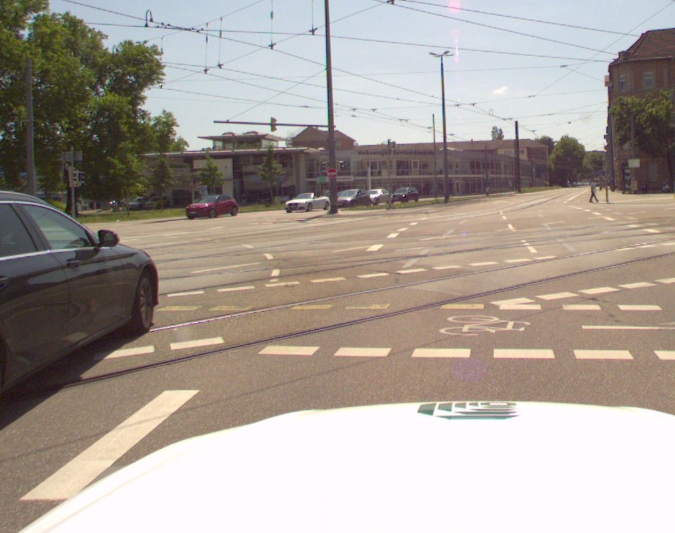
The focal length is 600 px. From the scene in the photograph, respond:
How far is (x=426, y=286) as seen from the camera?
27.8 ft

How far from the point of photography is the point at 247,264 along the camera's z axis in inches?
503

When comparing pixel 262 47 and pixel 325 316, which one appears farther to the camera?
pixel 262 47

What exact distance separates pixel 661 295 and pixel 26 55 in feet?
176

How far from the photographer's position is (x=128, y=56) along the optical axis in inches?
2446

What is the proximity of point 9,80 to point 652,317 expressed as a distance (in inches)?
2256

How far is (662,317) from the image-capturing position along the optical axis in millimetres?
5934

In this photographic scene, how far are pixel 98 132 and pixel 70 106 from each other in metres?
8.21

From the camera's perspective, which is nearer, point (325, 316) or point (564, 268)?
point (325, 316)

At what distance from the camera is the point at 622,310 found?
6405mm

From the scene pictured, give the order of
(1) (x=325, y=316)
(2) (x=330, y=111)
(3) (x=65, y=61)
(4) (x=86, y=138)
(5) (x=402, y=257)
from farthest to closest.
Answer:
(4) (x=86, y=138) → (3) (x=65, y=61) → (2) (x=330, y=111) → (5) (x=402, y=257) → (1) (x=325, y=316)

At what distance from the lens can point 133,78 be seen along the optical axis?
60.8 m

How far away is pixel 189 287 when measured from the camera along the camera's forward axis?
997 cm

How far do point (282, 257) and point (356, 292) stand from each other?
213 inches

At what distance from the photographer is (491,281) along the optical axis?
8.65 meters

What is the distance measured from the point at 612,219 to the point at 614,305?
16.1 meters

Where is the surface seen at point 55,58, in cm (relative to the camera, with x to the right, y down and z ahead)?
(-2309, -1744, 5434)

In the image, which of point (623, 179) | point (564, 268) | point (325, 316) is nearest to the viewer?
point (325, 316)

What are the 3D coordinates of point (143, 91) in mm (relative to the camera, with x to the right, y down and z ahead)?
(-19062, -17608, 64112)

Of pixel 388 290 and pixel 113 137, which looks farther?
pixel 113 137

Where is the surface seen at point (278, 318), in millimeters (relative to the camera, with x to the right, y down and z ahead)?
(-585, 536, 7052)

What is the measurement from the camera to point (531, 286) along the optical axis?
8.11 m

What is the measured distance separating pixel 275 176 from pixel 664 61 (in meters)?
46.2
